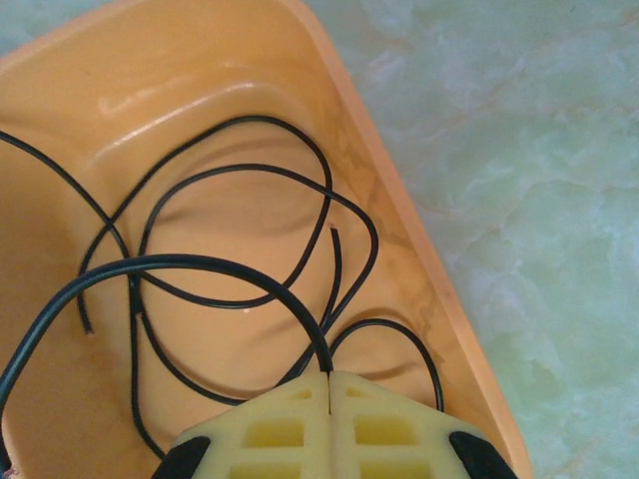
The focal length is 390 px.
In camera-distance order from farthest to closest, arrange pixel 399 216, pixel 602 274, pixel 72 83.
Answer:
pixel 602 274 → pixel 72 83 → pixel 399 216

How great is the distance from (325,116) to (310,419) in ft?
0.45

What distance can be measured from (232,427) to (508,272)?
161mm

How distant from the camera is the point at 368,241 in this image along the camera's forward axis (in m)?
0.19

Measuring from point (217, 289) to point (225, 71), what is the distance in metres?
0.11

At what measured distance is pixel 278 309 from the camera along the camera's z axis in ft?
0.63

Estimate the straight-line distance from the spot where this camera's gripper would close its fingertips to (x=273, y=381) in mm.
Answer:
103

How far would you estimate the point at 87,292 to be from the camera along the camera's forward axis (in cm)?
19.1

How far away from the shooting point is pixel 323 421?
6.8cm

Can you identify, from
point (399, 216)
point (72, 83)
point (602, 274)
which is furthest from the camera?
point (602, 274)

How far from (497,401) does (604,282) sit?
4.15 inches

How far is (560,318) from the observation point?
0.602 feet

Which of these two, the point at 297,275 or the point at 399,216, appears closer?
the point at 399,216

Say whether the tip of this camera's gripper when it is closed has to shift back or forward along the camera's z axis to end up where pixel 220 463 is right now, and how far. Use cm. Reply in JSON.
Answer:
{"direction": "back", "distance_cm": 3.5}

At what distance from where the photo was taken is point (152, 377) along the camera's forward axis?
0.631 feet

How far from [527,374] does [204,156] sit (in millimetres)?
192

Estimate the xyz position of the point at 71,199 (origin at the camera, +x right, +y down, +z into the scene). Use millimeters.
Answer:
(-125, -21, 193)

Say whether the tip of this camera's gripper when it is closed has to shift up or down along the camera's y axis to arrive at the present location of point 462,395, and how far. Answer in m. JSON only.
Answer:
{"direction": "down", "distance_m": 0.024}

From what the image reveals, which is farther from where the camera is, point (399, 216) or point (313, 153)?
point (313, 153)

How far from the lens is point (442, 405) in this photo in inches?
6.83

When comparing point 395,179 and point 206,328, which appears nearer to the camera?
point 395,179

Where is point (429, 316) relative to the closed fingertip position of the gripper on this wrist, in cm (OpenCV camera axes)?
(4.0, -0.7, 5.7)

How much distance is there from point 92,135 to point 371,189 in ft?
0.46

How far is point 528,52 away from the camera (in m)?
0.19

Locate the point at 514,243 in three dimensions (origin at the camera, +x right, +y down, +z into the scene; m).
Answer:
(0.093, 0.002, 0.188)

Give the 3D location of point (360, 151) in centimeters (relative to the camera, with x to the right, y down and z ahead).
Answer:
(1.4, -3.2, 14.1)

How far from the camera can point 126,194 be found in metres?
0.20
